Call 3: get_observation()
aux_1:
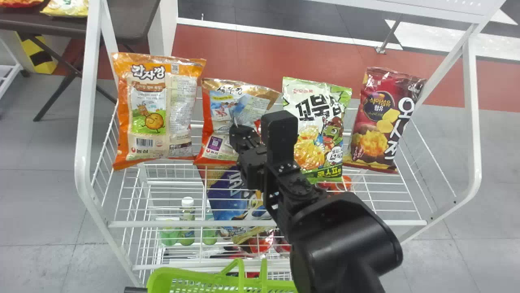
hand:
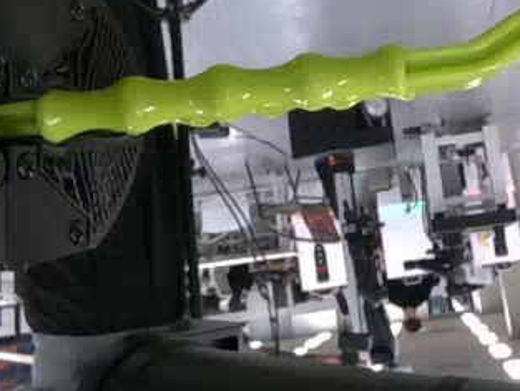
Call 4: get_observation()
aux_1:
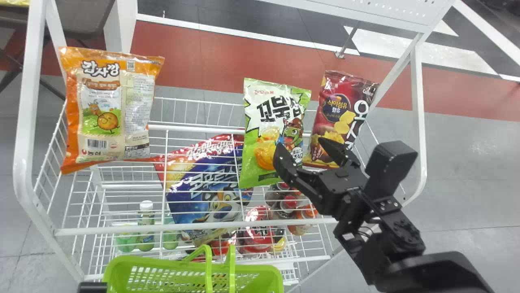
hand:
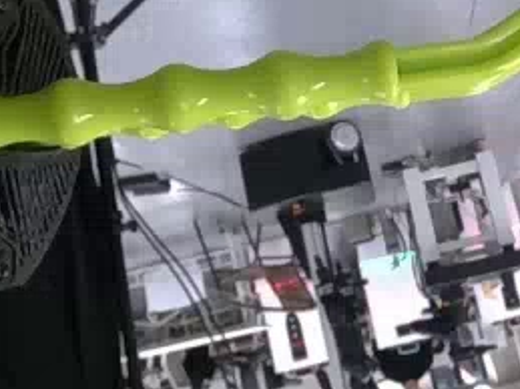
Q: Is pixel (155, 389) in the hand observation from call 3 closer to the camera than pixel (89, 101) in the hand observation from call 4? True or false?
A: False.
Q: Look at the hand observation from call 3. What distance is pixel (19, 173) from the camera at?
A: About 0.17 metres.
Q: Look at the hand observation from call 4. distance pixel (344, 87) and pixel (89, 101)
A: About 0.05 metres.
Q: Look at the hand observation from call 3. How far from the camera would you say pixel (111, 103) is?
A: About 0.16 metres.
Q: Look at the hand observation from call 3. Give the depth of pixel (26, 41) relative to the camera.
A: About 0.17 metres.
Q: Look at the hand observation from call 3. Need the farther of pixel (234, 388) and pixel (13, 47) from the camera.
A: Pixel (234, 388).
